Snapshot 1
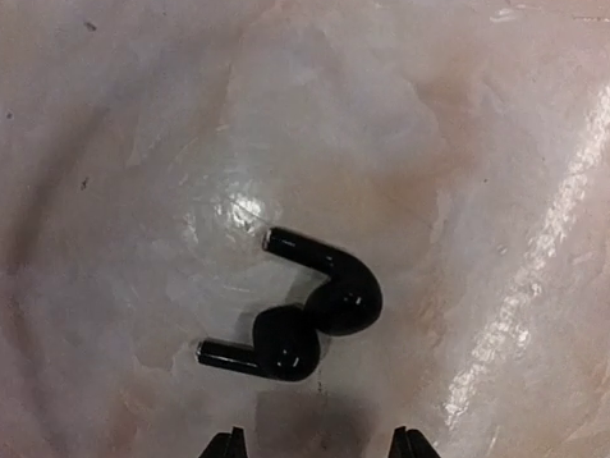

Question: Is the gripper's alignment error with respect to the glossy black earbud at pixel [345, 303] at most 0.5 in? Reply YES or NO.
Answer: NO

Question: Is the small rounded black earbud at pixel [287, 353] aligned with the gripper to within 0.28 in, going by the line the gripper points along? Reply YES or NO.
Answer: NO

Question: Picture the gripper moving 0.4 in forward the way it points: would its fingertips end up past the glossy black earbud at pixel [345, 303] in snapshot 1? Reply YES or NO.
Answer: NO

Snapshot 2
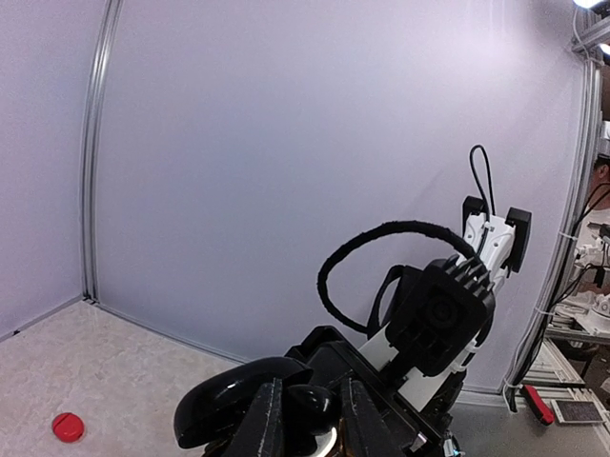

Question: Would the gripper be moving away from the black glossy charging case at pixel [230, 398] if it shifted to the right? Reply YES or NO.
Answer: YES

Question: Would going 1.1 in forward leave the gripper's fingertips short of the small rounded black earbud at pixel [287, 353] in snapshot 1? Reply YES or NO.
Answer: NO

